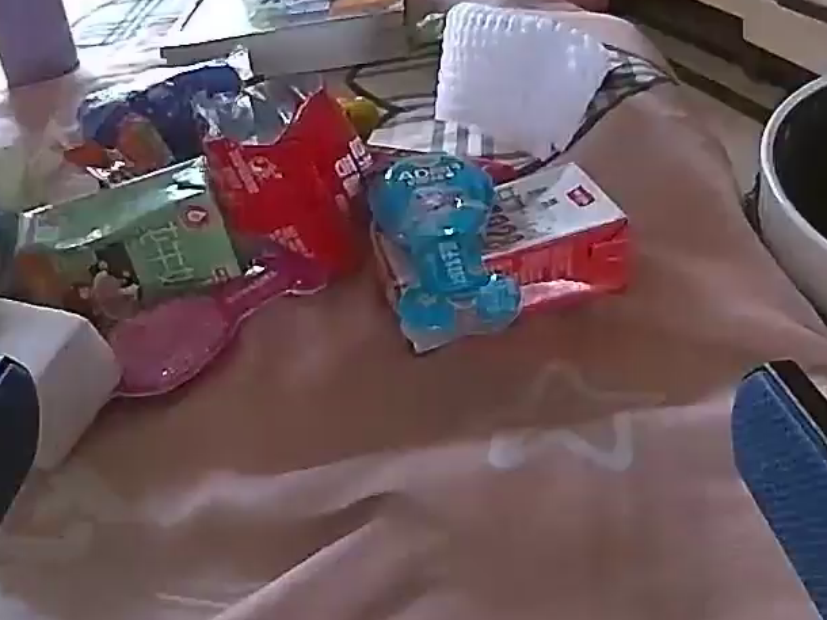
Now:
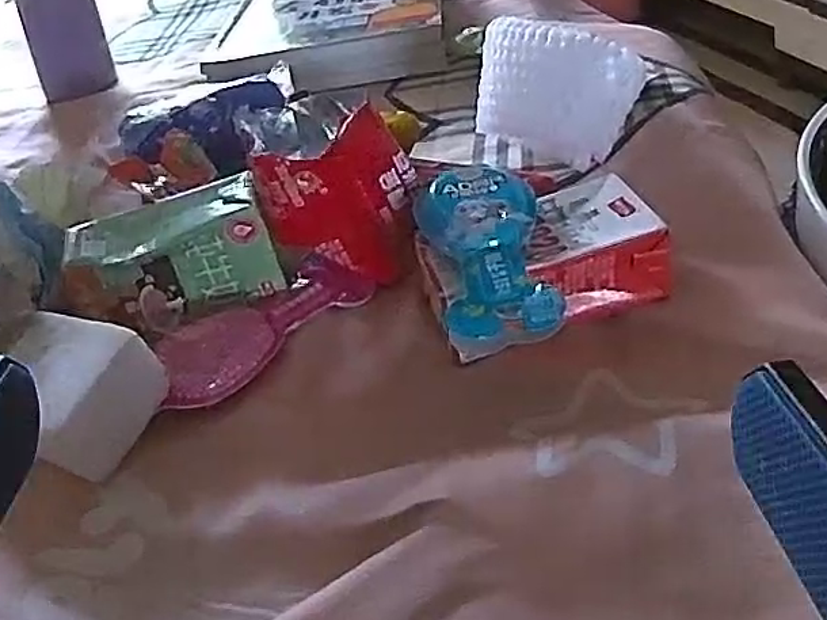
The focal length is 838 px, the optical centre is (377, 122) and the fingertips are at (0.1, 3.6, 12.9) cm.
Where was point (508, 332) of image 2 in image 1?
[462, 322]
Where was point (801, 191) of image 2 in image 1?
[765, 184]
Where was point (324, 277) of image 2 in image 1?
[279, 264]
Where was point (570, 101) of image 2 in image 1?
[530, 89]
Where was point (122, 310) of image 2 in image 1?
[76, 296]
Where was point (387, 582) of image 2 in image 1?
[337, 576]
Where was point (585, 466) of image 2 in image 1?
[540, 460]
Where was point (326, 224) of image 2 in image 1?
[280, 210]
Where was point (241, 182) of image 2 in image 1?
[197, 167]
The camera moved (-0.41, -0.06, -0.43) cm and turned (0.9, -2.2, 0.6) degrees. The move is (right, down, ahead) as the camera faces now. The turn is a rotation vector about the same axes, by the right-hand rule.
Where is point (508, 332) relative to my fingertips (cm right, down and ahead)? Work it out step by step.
In image 1: (462, 322)
Lens distortion: too large to triangulate
Depth by eye ≈ 23.6 cm
Right of the camera ≈ 3.8 cm
Down from the camera ≈ 6.1 cm
Offset = (right, down, depth) - fingertips = (3.8, 6.1, 23.6) - (0.1, 3.6, 12.9) = (3.7, 2.5, 10.7) cm
If I closed now, would that point be between the fingertips? no
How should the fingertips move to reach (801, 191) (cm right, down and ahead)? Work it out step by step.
In image 1: (765, 184)
Lens distortion: too large to triangulate
Depth by eye ≈ 28.8 cm
Right of the camera ≈ 16.1 cm
Down from the camera ≈ 2.6 cm
Offset = (right, down, depth) - fingertips = (16.1, 2.6, 28.8) - (0.1, 3.6, 12.9) = (16.0, -1.0, 15.9) cm
If I closed now, would that point be between the fingertips? no
